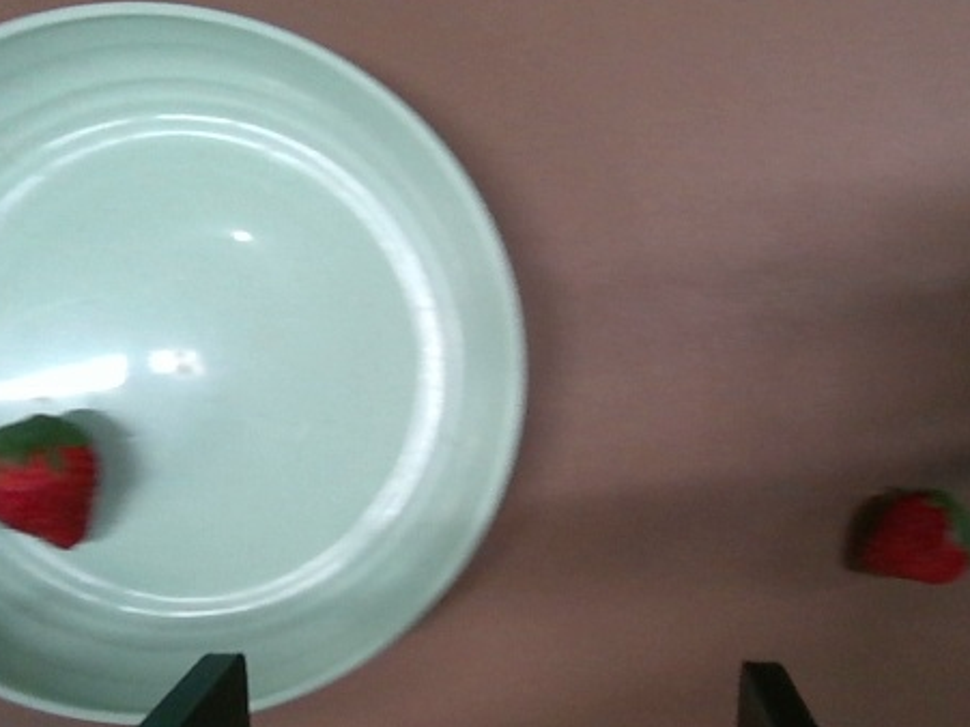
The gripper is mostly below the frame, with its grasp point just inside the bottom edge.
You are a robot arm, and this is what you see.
Input: In the robot's wrist image, does the tool tip move up or down to aim at the plate located at 196,448?
Output: Up.
Input: Which way, and how far, should the hand shift sideways to be centered on the plate located at 196,448?
Output: Left 9.6 cm.
Input: Depth estimate for the plate located at 196,448, please.
Output: 25.2 cm.
